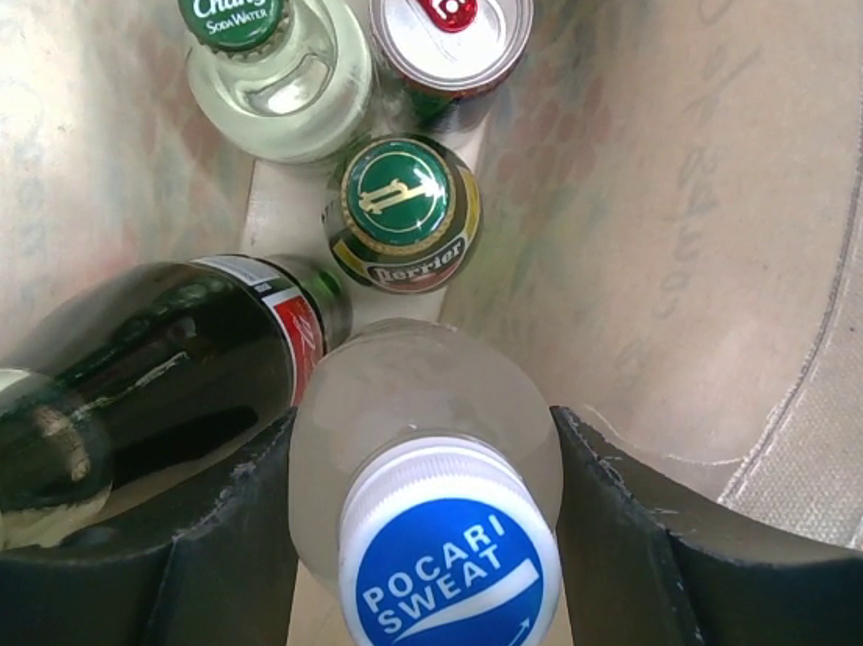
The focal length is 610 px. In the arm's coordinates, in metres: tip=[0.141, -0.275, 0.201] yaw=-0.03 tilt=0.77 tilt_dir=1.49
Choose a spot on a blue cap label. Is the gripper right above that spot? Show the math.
Blue cap label: pixel (450, 590)
Where the gripper would land: (431, 419)
Gap right in the picture ~ 0.000 m
Gap up in the picture ~ -0.011 m
Picture right, in the arm's axes = (cos(yaw), sin(yaw)) = (cos(-0.03), sin(-0.03)) = (1.000, -0.030)
Picture up, in the arm's axes = (-sin(yaw), cos(yaw)) = (0.030, 1.000)
Move = gap right * picture right + gap up * picture up = 0.000 * (1.000, -0.030) + (-0.011) * (0.030, 1.000) = (0.000, -0.011) m
Target = tip + move = (0.141, -0.275) + (0.000, -0.011) = (0.141, -0.286) m
Distance to move = sqrt(0.000**2 + (-0.011)**2) = 0.011 m
Lined up (within 0.02 m)? 0.011 < 0.02, so yes
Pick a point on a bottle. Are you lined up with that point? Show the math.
Bottle: pixel (425, 462)
Where the gripper would land: (431, 419)
Gap right in the picture ~ -0.003 m
Gap up in the picture ~ 0.007 m (as if seen from straight overhead; perspective puts the point's pixel below the landing spot)
Picture right, in the arm's axes = (cos(yaw), sin(yaw)) = (cos(-0.03), sin(-0.03)) = (1.000, -0.030)
Picture up, in the arm's axes = (-sin(yaw), cos(yaw)) = (0.030, 1.000)
Move = gap right * picture right + gap up * picture up = -0.003 * (1.000, -0.030) + 0.007 * (0.030, 1.000) = (-0.003, 0.007) m
Target = tip + move = (0.141, -0.275) + (-0.003, 0.007) = (0.138, -0.268) m
Distance to move = sqrt((-0.003)**2 + 0.007**2) = 0.008 m
Lined up (within 0.02 m)? 0.008 < 0.02, so yes
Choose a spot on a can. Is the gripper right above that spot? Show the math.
Can: pixel (450, 25)
Where the gripper would land: (431, 419)
Gap right in the picture ~ 0.009 m
Gap up in the picture ~ 0.112 m
Picture right, in the arm's axes = (cos(yaw), sin(yaw)) = (cos(-0.03), sin(-0.03)) = (1.000, -0.030)
Picture up, in the arm's axes = (-sin(yaw), cos(yaw)) = (0.030, 1.000)
Move = gap right * picture right + gap up * picture up = 0.009 * (1.000, -0.030) + 0.112 * (0.030, 1.000) = (0.012, 0.112) m
Target = tip + move = (0.141, -0.275) + (0.012, 0.112) = (0.153, -0.163) m
Distance to move = sqrt(0.012**2 + 0.112**2) = 0.113 m
Lined up (within 0.02 m)? 0.113 >= 0.02, so no
